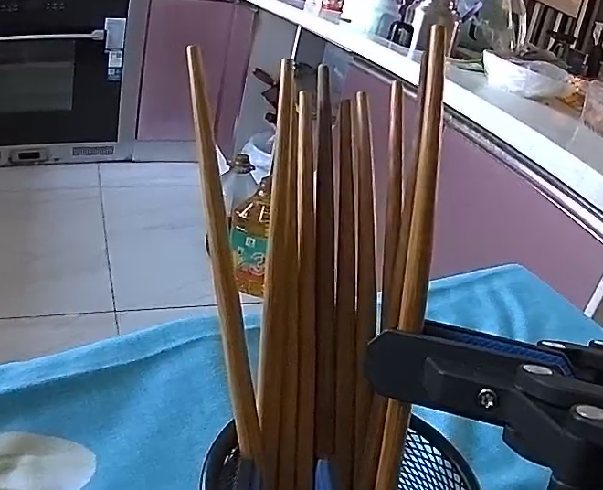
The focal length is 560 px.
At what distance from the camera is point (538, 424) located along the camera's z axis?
10.7 cm

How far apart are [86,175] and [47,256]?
2.019 ft

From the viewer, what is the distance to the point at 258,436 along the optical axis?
6.45 inches

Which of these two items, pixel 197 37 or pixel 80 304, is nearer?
pixel 80 304

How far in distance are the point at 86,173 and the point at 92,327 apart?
0.986 metres

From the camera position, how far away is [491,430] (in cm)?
32.4

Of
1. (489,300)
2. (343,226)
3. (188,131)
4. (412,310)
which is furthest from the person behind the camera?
(188,131)

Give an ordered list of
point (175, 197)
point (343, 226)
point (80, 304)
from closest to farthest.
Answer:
point (343, 226) → point (80, 304) → point (175, 197)

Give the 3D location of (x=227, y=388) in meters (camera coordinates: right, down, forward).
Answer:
(-0.042, 0.080, 0.307)

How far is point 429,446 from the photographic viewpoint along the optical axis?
0.598 feet

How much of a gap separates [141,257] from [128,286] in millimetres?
160

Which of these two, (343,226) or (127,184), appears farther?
(127,184)

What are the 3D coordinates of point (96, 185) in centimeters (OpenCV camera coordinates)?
(-80.0, -25.3, 211.0)

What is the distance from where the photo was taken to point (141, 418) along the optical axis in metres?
0.277

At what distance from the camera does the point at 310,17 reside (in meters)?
1.441

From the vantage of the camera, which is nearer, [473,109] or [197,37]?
[473,109]

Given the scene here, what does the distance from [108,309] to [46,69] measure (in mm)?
1126

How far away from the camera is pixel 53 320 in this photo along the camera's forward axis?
1.404m

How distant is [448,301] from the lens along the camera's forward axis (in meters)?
0.442

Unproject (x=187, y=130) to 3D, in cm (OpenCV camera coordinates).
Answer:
(-48.4, -50.3, 236.8)

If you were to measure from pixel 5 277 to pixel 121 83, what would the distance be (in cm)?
98.8

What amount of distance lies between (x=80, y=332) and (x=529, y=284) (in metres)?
1.209

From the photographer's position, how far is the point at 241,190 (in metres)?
1.696
